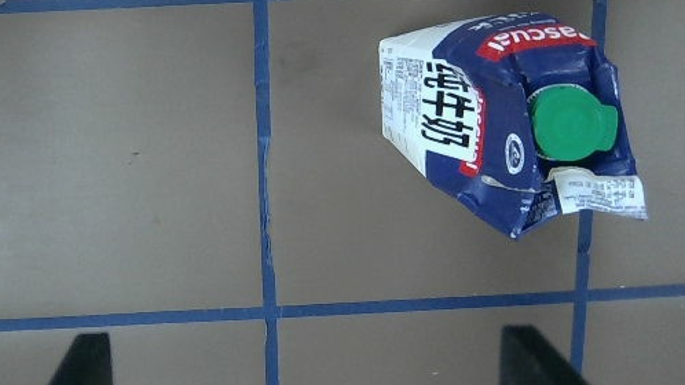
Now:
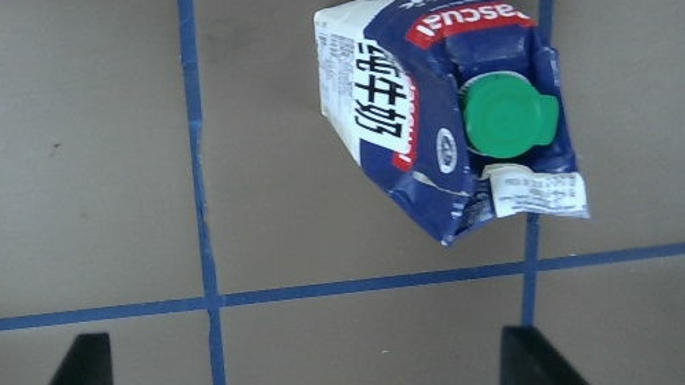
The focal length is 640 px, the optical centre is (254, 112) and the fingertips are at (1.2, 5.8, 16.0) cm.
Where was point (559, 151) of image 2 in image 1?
[619, 157]
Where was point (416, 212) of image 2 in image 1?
[483, 212]
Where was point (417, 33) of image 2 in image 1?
[488, 48]
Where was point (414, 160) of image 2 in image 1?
[481, 166]
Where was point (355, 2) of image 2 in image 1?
[420, 30]
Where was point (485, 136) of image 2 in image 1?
[551, 140]
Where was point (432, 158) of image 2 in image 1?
[500, 162]
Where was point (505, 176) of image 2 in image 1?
[569, 179]
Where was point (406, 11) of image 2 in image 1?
[475, 32]
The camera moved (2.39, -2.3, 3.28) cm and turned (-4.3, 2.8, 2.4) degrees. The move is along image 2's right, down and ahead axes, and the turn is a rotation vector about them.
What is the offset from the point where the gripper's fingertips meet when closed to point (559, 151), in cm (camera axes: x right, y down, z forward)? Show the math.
Match in image 1: (619, 157)
Lens distortion: small
Without the rotation = (619, 157) rotated by (4.3, -2.8, -2.4) degrees = (579, 94)
Disparity in y = 94 - 151 = -57 px
Pixels from centre = 94 - 112 = -18 px
Depth = (focal length · move down - pixels from centre · move ahead) / disparity = (640 · (-2.3) - (-18) · 3.28) / (-57) = (-1472 - (-59.04)) / (-57) = -1412.96 / (-57) = 24.8 cm
Right of the camera = (x - centre x) · depth / focal length = (559 - 254) · 24.8 / 640 = 11.8 cm
Down from the camera = (y - centre y) · depth / focal length = (151 - 112) · 24.8 / 640 = 1.5 cm
Offset = (right, down, depth) - fingertips = (11.8, 1.5, 24.8) - (1.2, 5.8, 16.0) = (10.6, -4.3, 8.8) cm
Between the fingers? no
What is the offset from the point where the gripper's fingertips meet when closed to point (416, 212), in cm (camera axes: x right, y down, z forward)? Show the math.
Match in image 1: (483, 212)
Lens distortion: small
Without the rotation = (483, 212) rotated by (4.3, -2.8, -2.4) degrees = (449, 153)
Disparity in y = 153 - 212 = -59 px
Pixels from centre = 153 - 112 = 41 px
Depth = (focal length · move down - pixels from centre · move ahead) / disparity = (640 · (-2.3) - 41 · 3.28) / (-59) = (-1472 - 134.48) / (-59) = -1606.48 / (-59) = 27.2 cm
Right of the camera = (x - centre x) · depth / focal length = (416 - 254) · 27.2 / 640 = 6.9 cm
Down from the camera = (y - centre y) · depth / focal length = (212 - 112) · 27.2 / 640 = 4.2 cm
Offset = (right, down, depth) - fingertips = (6.9, 4.2, 27.2) - (1.2, 5.8, 16.0) = (5.7, -1.6, 11.2) cm
Between the fingers? no
